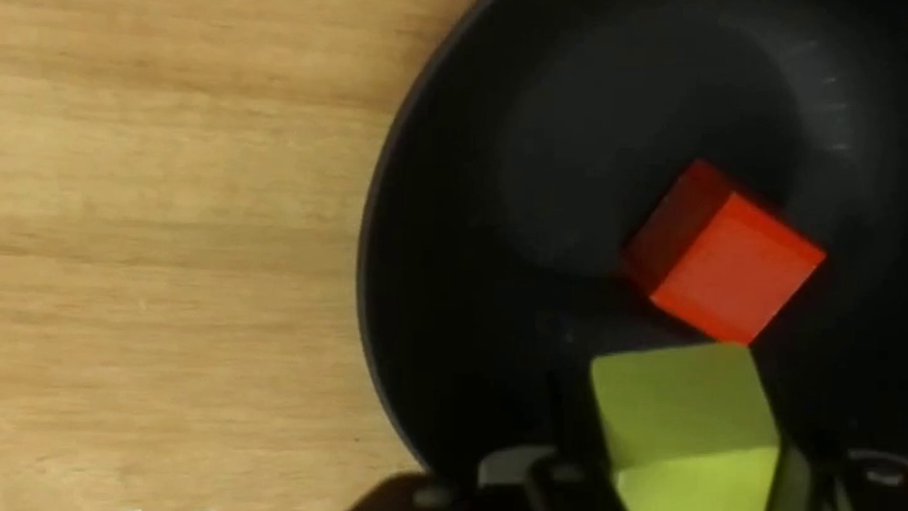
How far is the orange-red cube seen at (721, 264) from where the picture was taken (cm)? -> 24.6cm.
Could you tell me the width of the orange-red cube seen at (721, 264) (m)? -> 0.044m wide.
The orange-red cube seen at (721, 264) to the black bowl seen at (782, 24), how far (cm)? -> Just about 6.5cm.
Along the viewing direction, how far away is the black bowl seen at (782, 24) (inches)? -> Around 9.6in.
